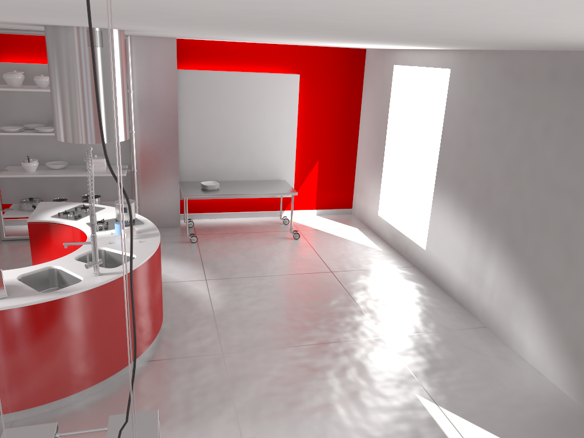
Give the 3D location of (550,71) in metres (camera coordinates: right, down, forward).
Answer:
(2.09, -1.19, 4.08)

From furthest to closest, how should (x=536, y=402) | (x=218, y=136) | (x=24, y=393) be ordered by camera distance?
(x=218, y=136)
(x=536, y=402)
(x=24, y=393)

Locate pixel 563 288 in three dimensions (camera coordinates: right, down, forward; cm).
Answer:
(216, 56, 402)

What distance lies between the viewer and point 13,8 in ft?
7.12

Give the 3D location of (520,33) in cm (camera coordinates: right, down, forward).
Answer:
(95, -77, 211)

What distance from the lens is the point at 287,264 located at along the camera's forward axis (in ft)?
20.5

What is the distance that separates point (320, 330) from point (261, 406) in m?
1.22

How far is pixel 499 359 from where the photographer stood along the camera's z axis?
4.47 meters

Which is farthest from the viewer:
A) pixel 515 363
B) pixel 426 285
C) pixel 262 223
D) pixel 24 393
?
pixel 262 223

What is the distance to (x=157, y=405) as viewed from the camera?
3.68m

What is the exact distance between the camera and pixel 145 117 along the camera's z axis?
6751mm

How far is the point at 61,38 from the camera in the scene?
4105 millimetres

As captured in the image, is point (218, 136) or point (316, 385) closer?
point (316, 385)

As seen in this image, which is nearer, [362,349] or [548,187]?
[548,187]

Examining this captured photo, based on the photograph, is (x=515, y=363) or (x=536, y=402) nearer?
(x=536, y=402)

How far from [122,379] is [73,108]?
227 cm

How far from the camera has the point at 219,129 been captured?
7124 millimetres

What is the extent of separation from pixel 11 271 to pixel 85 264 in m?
0.58

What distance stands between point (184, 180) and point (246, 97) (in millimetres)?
1466

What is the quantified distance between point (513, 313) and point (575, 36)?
306 cm

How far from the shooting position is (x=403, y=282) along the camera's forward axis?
19.4 feet

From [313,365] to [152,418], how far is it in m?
3.31

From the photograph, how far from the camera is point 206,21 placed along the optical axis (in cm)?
244
